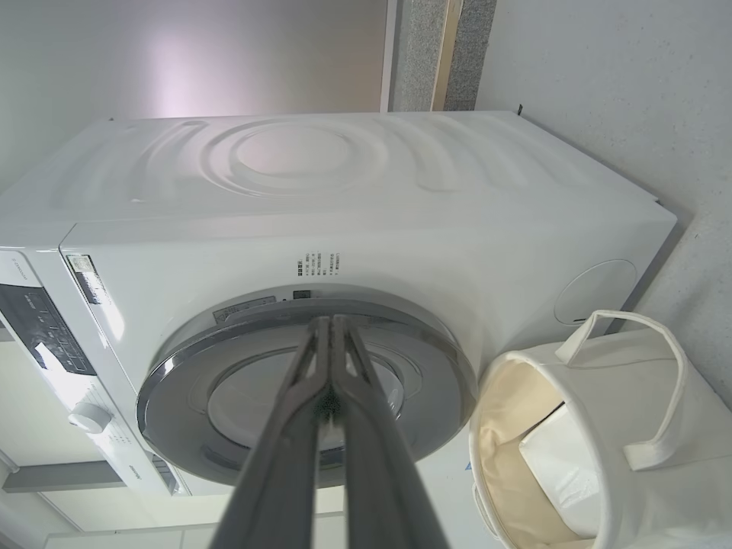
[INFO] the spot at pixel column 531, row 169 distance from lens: 57.1 cm
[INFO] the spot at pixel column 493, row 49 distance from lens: 88.9 cm
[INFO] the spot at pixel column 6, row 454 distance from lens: 168.7 cm
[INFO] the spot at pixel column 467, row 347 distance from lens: 55.5 cm
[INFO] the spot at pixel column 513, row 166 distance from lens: 57.8 cm
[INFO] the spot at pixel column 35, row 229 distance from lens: 37.7 cm
